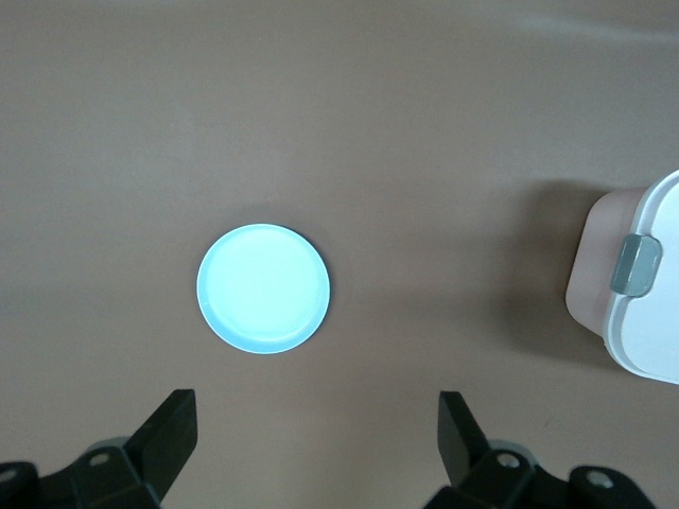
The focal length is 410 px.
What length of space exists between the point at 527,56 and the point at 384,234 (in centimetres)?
30.5

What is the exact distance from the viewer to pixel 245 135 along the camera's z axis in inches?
22.10

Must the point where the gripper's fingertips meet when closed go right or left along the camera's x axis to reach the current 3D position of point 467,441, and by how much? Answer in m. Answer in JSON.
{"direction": "right", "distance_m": 0.046}

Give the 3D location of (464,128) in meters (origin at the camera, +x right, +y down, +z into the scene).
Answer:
(0.166, -0.178, 0.560)

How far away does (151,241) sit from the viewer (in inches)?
22.91

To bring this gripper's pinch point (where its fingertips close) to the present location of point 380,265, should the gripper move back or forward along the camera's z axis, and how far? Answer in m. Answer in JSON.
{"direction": "forward", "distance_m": 0.423}

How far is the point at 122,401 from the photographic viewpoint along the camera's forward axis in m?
0.617

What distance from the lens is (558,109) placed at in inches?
21.88

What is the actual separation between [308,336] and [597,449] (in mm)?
480

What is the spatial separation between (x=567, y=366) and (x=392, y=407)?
0.268 m

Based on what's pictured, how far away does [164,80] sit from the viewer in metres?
0.551

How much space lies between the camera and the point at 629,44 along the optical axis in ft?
1.783

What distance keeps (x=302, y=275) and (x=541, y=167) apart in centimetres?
36.5

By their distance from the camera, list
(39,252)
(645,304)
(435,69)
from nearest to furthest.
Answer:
(645,304) < (435,69) < (39,252)

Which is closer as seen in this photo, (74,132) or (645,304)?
(645,304)

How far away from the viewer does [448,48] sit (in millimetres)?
545

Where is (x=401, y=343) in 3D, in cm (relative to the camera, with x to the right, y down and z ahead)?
(8.6, 12.3, 60.3)

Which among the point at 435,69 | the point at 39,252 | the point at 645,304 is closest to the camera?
the point at 645,304

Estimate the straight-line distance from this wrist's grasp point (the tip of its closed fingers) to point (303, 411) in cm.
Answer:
48.7

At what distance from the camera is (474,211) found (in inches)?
22.68

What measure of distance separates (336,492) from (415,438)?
151 mm

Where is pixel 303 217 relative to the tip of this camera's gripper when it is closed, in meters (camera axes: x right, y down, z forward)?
(-0.044, -0.120, 0.413)

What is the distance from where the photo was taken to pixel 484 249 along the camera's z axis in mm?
584

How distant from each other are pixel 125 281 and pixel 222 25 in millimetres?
378

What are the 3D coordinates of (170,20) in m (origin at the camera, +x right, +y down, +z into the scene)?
(-0.229, -0.316, 0.540)

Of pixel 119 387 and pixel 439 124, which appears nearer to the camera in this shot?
pixel 439 124

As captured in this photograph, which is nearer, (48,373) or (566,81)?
(566,81)
